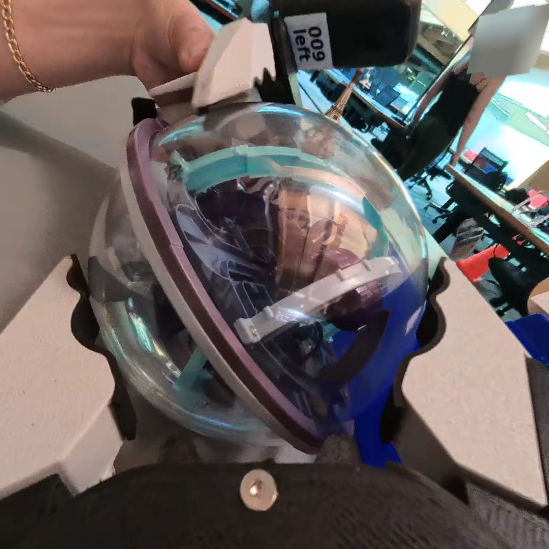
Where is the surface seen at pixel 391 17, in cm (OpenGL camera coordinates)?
(6.8, 15.3, -19.0)

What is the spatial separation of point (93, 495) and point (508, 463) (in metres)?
0.071

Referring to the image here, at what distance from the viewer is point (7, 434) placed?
5.8 cm

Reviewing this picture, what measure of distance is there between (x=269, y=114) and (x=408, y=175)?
413.6 cm

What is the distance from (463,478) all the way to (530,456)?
0.046ft

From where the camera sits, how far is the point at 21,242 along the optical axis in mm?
190

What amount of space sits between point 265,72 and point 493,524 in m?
0.185

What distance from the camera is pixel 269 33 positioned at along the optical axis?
17.8 centimetres

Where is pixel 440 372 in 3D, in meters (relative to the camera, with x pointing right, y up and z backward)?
(0.038, -0.023, -0.077)

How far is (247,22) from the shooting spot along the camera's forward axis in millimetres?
137

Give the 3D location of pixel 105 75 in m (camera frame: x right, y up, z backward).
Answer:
(-0.127, 0.148, -0.226)

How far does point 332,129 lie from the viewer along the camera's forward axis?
123mm

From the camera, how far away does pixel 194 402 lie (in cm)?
10.3

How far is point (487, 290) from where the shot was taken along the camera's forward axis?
3469mm

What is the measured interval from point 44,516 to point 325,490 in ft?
0.145

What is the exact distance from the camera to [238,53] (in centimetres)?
12.6

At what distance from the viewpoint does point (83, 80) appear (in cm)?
22.7
